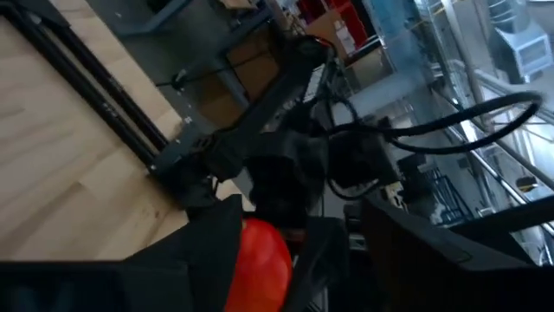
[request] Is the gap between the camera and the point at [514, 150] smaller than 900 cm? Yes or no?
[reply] yes
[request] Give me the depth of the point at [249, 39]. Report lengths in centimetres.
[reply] 221.5 cm
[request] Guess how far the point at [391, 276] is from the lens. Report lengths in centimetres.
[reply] 8.3 cm
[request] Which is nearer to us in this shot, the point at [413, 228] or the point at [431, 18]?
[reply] the point at [413, 228]
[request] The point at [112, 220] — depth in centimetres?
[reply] 42.7 cm
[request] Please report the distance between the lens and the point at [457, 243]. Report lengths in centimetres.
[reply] 6.7 cm
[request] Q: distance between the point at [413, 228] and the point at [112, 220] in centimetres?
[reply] 46.3 cm
